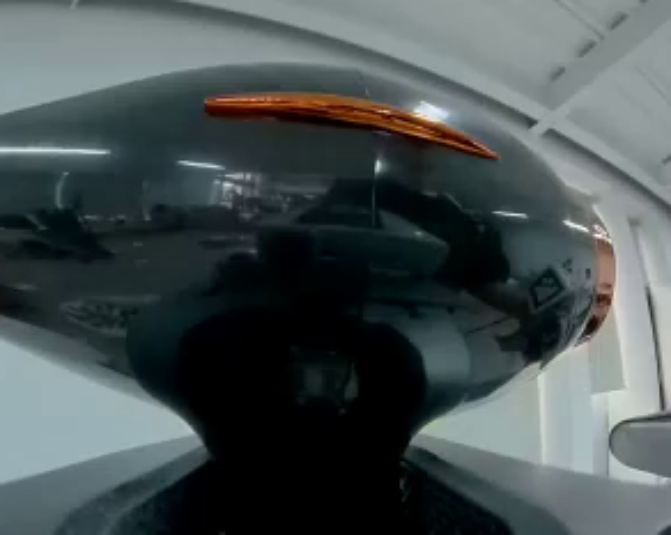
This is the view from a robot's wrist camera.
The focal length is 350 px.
Distance from camera to the spot at pixel (283, 35): does it exceed 0.58 m? Yes or no?
Yes
distance from camera to the spot at pixel (610, 109)? Use meters.
The camera is 1.89 m from the spot at pixel (610, 109).
The spot at pixel (3, 375) is it farther from camera than the spot at pixel (417, 49)? Yes or no?
No
